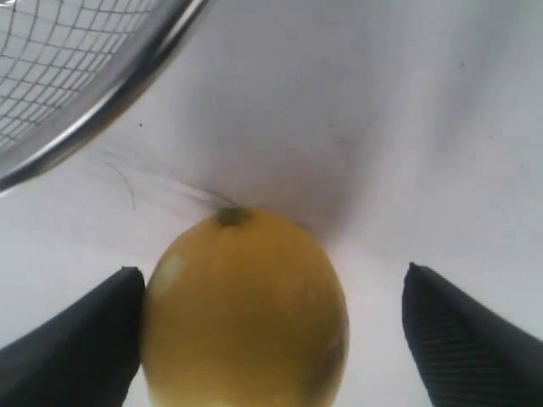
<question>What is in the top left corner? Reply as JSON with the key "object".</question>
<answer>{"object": "wire mesh basket or strainer with a metal rim"}</answer>
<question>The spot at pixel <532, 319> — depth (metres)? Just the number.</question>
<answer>0.15</answer>
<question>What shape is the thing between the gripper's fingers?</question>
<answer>It is roundish, with a small nub at the top.</answer>
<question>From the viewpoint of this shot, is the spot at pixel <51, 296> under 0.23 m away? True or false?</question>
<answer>true</answer>
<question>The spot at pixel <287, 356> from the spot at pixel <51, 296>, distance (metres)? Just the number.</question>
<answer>0.10</answer>
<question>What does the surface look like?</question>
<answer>It is a plain, pale surface with a few small dark specks and marks.</answer>
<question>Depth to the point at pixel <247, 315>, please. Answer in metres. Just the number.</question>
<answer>0.09</answer>
